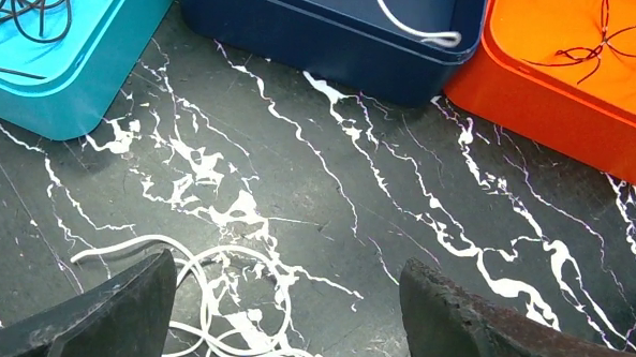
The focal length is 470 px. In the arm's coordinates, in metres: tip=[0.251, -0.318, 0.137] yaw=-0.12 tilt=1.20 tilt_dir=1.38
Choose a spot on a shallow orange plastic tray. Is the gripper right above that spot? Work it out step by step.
Shallow orange plastic tray: at (616, 122)
Going straight down, the gripper lands at: (246, 306)
Offset right in the image ≈ 0.217 m
Offset up in the image ≈ 0.110 m
Image right, in the arm's axes = (cos(yaw), sin(yaw)) = (cos(-0.12), sin(-0.12)) = (0.993, -0.120)
Image up, in the arm's axes = (-sin(yaw), cos(yaw)) = (0.120, 0.993)
Move = offset right · image right + offset up · image up = 0.217 · (0.993, -0.120) + 0.110 · (0.120, 0.993) = (0.229, 0.083) m
Goal = tip + move = (0.251, -0.318) + (0.229, 0.083) = (0.480, -0.235) m
Length of the move = √(0.229² + 0.083²) = 0.244 m
Lined up (within 0.02 m)? 0.244 ≥ 0.02, so no
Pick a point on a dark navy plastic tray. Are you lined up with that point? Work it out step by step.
Dark navy plastic tray: at (281, 1)
Going straight down, the gripper lands at: (246, 306)
Offset right in the image ≈ 0.008 m
Offset up in the image ≈ 0.162 m
Image right, in the arm's axes = (cos(yaw), sin(yaw)) = (cos(-0.12), sin(-0.12)) = (0.993, -0.120)
Image up, in the arm's axes = (-sin(yaw), cos(yaw)) = (0.120, 0.993)
Move = offset right · image right + offset up · image up = 0.008 · (0.993, -0.120) + 0.162 · (0.120, 0.993) = (0.027, 0.160) m
Goal = tip + move = (0.251, -0.318) + (0.027, 0.160) = (0.278, -0.158) m
Length of the move = √(0.027² + 0.160²) = 0.162 m
Lined up (within 0.02 m)? 0.162 ≥ 0.02, so no
